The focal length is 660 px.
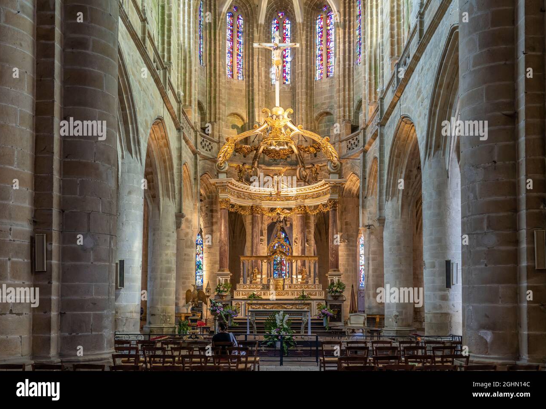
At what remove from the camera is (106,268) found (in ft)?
40.5

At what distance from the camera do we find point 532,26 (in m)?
11.7

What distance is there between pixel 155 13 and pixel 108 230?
48.1 ft

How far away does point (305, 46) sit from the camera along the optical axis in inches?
1516

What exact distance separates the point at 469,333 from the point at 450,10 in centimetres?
882

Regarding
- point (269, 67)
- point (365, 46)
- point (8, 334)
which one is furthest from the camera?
point (269, 67)

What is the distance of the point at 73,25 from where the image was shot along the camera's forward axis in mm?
12353

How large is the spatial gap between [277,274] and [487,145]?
22.0 m

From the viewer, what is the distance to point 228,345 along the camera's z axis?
13.1 m

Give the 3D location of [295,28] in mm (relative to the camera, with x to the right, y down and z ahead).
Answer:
(1340, -10384, 39125)

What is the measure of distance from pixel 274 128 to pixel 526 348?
21.2 metres

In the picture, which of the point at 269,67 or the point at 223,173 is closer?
the point at 223,173

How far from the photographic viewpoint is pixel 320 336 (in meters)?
21.6

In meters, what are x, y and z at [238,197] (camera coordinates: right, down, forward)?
(-1.78, -0.36, 34.00)

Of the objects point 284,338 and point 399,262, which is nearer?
point 284,338

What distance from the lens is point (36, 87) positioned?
1177cm

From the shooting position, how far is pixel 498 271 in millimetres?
11764

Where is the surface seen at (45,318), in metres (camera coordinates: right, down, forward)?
(-3.92, 1.97, 11.41)

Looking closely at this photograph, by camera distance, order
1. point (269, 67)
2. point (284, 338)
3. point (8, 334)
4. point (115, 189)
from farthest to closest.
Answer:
point (269, 67) → point (284, 338) → point (115, 189) → point (8, 334)

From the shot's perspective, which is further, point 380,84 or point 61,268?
point 380,84

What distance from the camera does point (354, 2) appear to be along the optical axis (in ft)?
119

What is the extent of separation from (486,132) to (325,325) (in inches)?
651

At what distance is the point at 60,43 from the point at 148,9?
37.1ft
